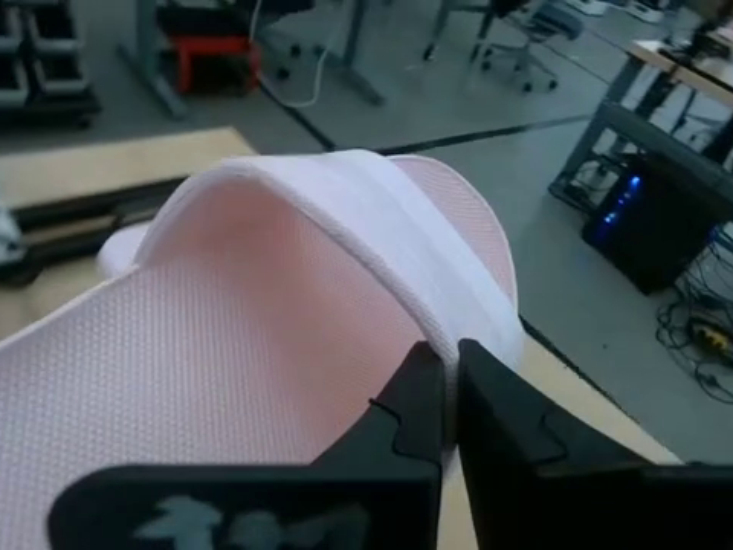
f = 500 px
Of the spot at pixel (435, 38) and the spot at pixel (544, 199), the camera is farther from the spot at pixel (435, 38).
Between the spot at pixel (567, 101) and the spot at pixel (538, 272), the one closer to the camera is the spot at pixel (538, 272).
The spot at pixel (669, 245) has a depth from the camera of 7.0 ft.
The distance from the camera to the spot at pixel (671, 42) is 7.6 ft.
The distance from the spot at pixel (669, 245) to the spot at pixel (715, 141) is 2.0 ft.
